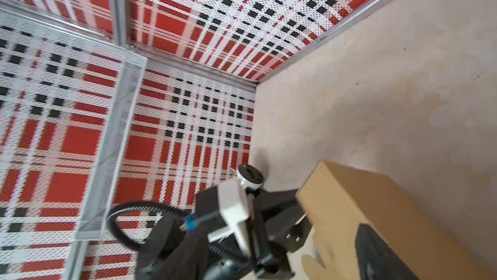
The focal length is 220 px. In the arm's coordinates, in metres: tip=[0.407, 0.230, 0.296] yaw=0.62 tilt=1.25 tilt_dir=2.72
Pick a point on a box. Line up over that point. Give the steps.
Box: pixel (346, 197)
Spot straight below the gripper: (494, 237)
Error right in the picture: about -0.044 m
Error up in the picture: about 0.031 m
Picture right, in the arm's axes = (cos(yaw), sin(yaw)) = (cos(0.62), sin(0.62)) = (0.814, 0.581)
Picture up, in the arm's axes = (-sin(yaw), cos(yaw)) = (-0.581, 0.814)
Move = error right * picture right + error up * picture up = -0.044 * (0.814, 0.581) + 0.031 * (-0.581, 0.814) = (-0.054, 0.000) m
Goal = tip + move = (0.407, 0.230) + (-0.054, 0.000) = (0.353, 0.230) m
Length of the move = sqrt((-0.054)^2 + 0.000^2) = 0.054 m
Lined up already (within 0.02 m)? 0.054 >= 0.02, so no
